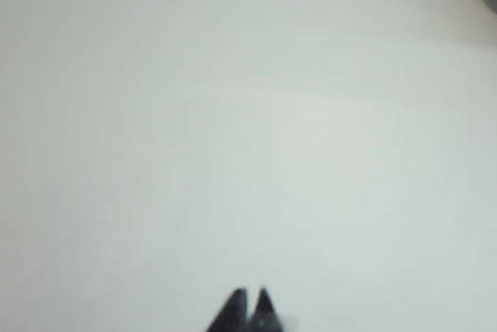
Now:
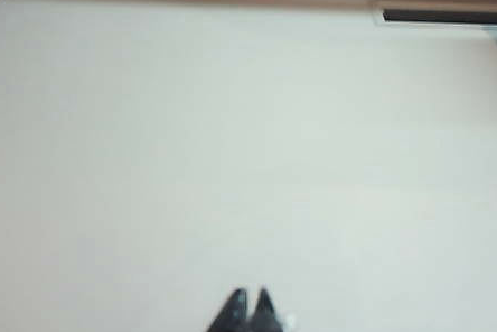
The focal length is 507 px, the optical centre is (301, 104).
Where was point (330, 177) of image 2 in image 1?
[275, 83]
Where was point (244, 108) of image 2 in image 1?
[188, 6]
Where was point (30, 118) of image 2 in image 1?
out of view
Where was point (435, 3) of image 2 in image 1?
out of view
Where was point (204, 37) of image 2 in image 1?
out of view
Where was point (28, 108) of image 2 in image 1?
out of view
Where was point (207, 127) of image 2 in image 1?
[146, 23]
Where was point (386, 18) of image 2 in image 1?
out of view
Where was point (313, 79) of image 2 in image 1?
out of view
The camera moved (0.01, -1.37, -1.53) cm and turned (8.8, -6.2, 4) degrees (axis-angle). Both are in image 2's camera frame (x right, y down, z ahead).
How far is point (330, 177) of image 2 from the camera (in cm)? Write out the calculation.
In image 1: (275, 83)
Lens distortion: small
With the camera's turn undone = (275, 83) rotated by (-8.8, 6.2, -4) degrees = (331, 161)
Shift in y = 161 − 177 = -16 px
Pixels from centre = 161 − 104 = 57 px
Depth = (focal length × move down − pixels from centre × move ahead) / shift = (507 × (-1.37) − 57 × (-1.53)) / (-16) = (-694.59 − (-87.21)) / (-16) = -607.38 / (-16) = 38.0 cm
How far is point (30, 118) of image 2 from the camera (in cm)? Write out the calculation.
In image 1: out of view, so can't triangulate
Estimated depth ≈ 44.0 cm
